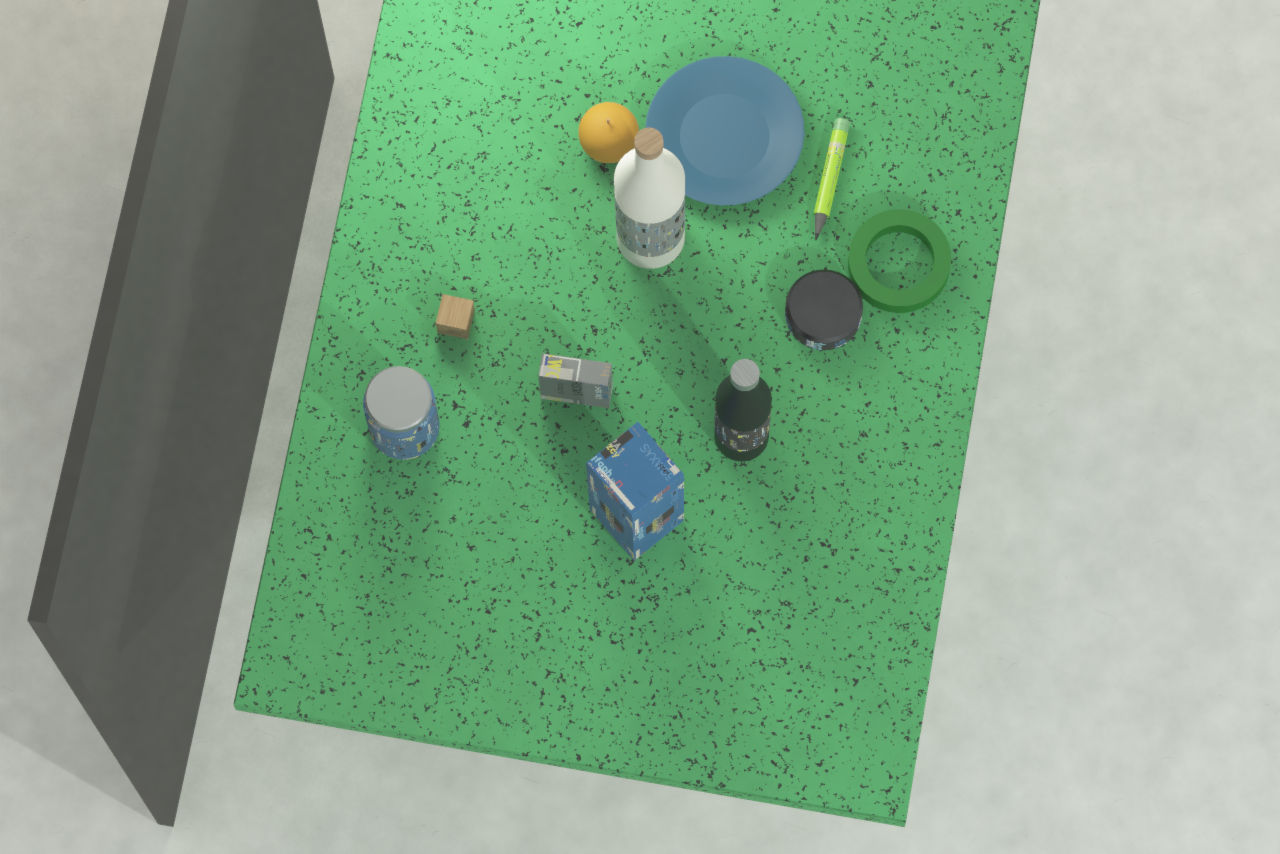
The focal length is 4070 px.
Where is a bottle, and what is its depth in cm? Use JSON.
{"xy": [650, 202], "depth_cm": 432.2}
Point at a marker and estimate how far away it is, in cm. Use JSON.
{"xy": [830, 173], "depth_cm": 452.4}
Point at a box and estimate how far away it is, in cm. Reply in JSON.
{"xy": [575, 380], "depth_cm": 438.9}
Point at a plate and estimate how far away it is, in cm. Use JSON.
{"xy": [729, 128], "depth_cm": 455.4}
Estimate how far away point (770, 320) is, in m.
4.49
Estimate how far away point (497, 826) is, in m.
5.13
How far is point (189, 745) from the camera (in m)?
5.16
